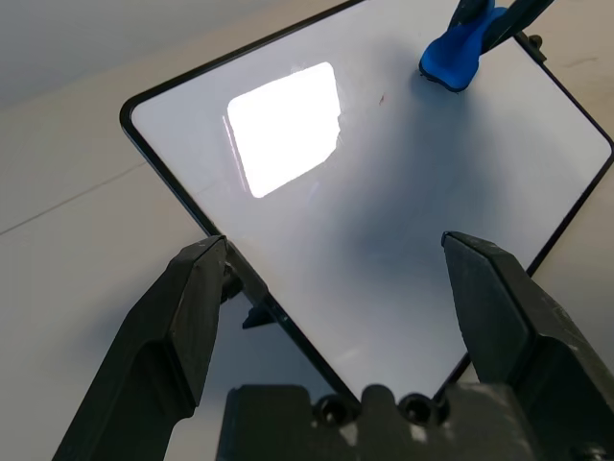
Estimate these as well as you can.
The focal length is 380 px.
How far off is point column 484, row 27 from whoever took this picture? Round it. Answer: It's about 0.23 meters away.
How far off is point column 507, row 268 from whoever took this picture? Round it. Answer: It's about 0.09 meters away.
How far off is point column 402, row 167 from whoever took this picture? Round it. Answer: It's about 0.22 meters away.
